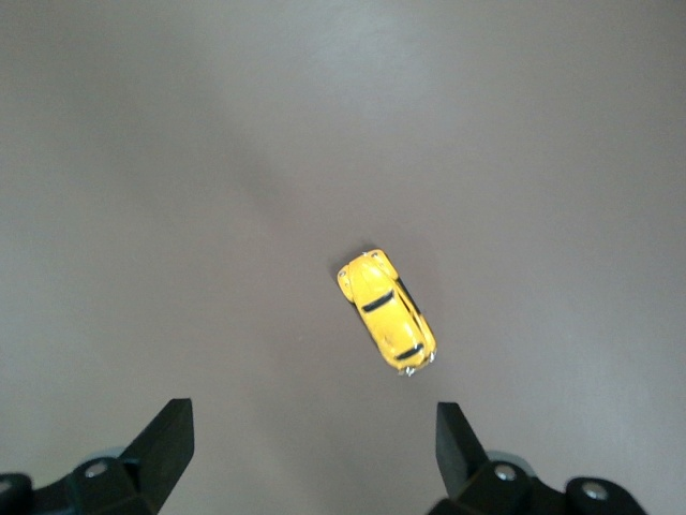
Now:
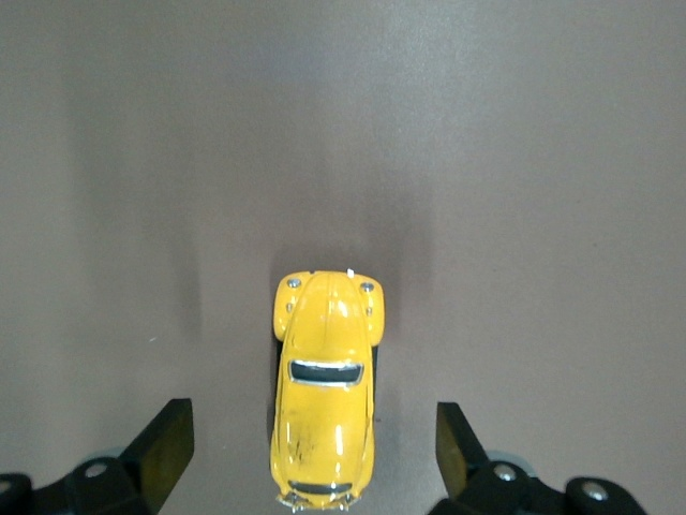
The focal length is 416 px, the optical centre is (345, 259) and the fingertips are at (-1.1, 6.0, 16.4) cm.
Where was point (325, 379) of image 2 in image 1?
[380, 304]
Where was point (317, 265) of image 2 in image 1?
[348, 259]
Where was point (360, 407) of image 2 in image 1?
[403, 307]
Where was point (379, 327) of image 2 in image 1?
[392, 269]
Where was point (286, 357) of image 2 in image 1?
[359, 306]
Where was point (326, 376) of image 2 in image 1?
[379, 303]
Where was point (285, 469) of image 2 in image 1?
[389, 352]
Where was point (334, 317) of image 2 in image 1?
[368, 276]
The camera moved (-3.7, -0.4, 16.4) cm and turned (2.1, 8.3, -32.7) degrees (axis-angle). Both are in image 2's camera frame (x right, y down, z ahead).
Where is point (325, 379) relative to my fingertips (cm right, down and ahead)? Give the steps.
Same point in image 1: (380, 304)
Lens distortion: small
Corrected for the turn = (380, 304) rotated by (-2.1, -8.3, 32.7) degrees = (288, 314)
Parallax in y = 314 − 379 = -65 px
Pixels from centre = 314 − 259 = 55 px
Depth = (focal length × move down − pixels from centre × move ahead) ÷ parallax = (416 × (-0.4) − 55 × 16.4) ÷ (-65) = (-166.4 − 902) ÷ (-65) = -1068.4 ÷ (-65) = 16.4 cm
Right of the camera = (x − centre x) × depth ÷ focal length = (325 − 345) × 16.4 ÷ 416 = -0.8 cm
Down from the camera = (y − centre y) × depth ÷ focal length = (379 − 259) × 16.4 ÷ 416 = 4.7 cm
From the fingertips = (right, down, depth) − fingertips = (-0.8, 4.7, 16.4) − (-1.1, 6.0, 16.4) = (0.3, -1.3, 0.0) cm
Would closing now pinch that exact spot? maybe
